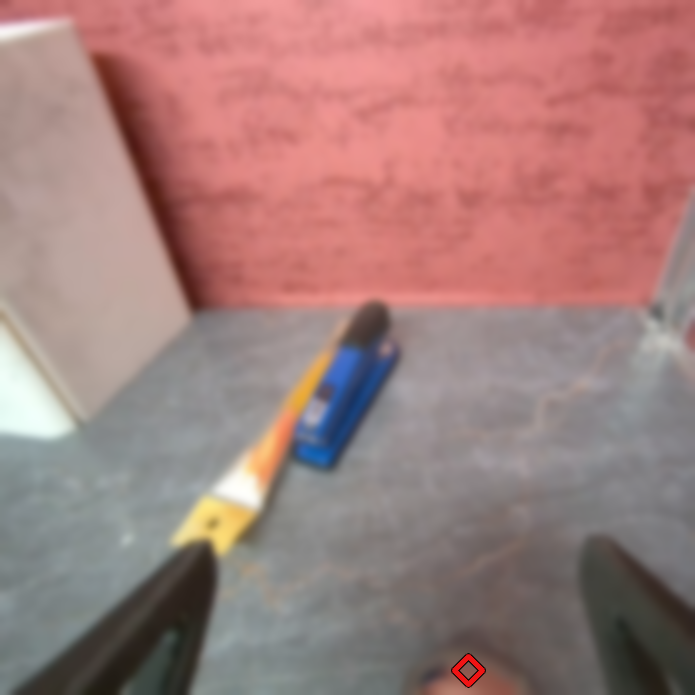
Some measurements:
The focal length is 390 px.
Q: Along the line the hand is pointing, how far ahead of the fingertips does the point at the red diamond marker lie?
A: 3.8 centimetres from the fingertips.
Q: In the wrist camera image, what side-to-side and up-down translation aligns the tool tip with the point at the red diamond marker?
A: 3.6 centimetres to the right and 12.7 centimetres down in the end effector's frame.
